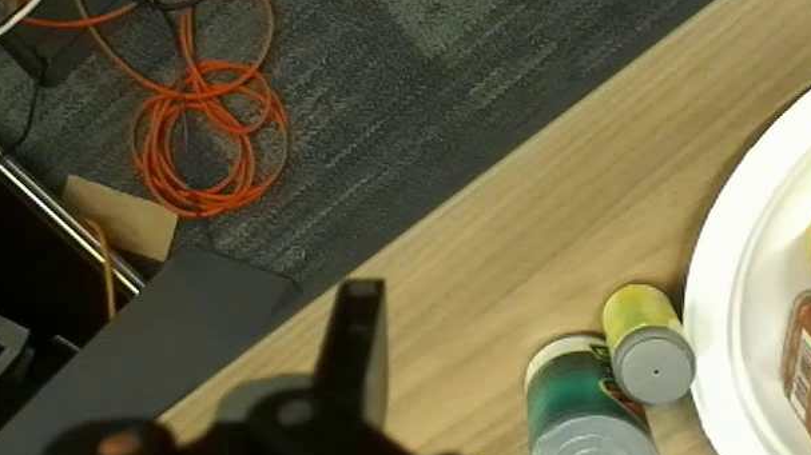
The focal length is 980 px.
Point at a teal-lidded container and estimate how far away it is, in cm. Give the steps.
Location: (591, 443)
Opposite edges: (529, 437), (648, 430)
Apparent size = √((648 - 529)² + (437 - 430)²) = 119 px
True size ≈ 4.0 cm
Distance from the camera = focal length × true size / apparent size = 980 × 4.0 / 119 = 32.9 cm
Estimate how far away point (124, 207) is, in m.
1.501
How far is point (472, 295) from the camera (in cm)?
38.5
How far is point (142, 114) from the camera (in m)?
1.467
